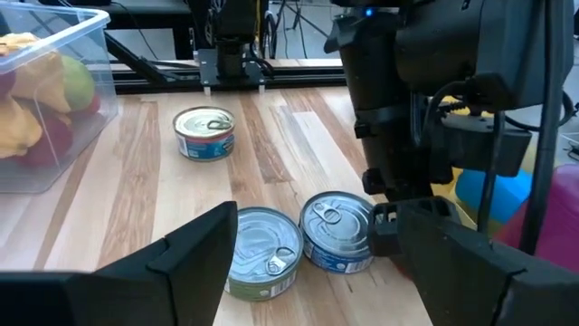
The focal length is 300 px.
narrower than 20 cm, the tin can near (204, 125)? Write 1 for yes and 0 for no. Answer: 1
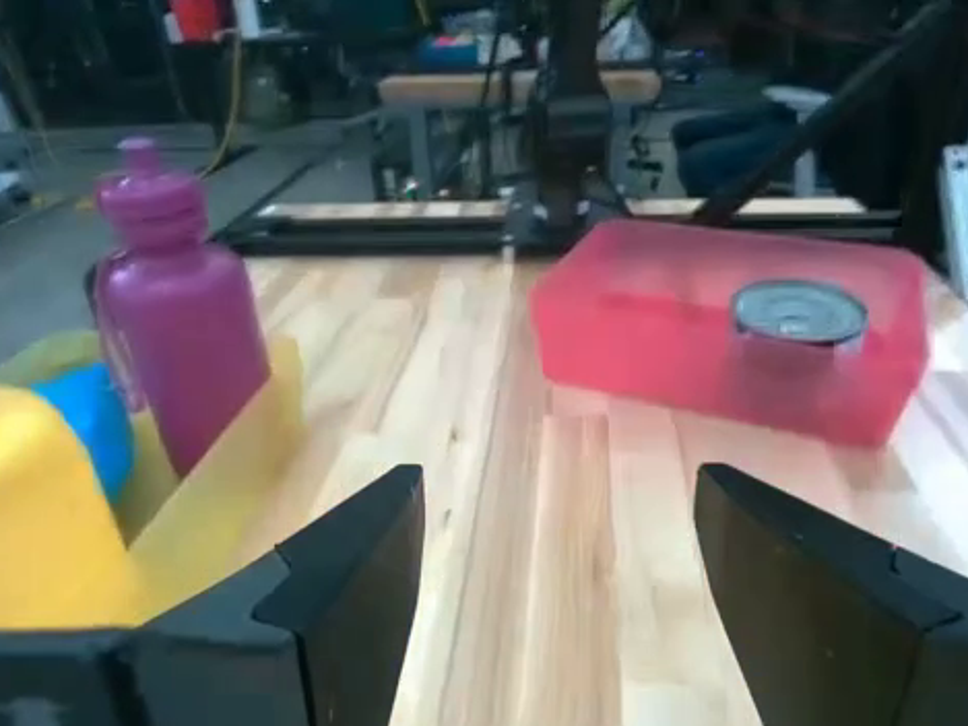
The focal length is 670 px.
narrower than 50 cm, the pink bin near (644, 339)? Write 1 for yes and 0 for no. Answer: 1
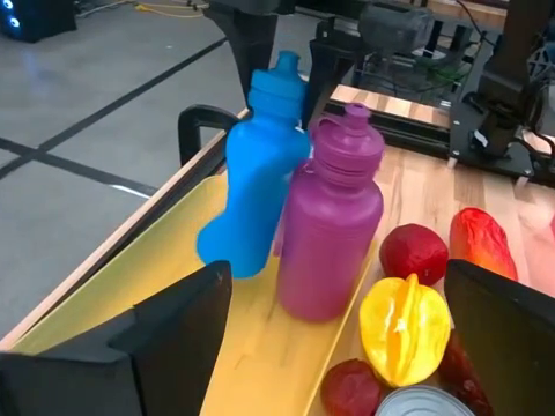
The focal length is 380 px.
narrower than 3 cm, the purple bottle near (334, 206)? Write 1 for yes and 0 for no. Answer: 0
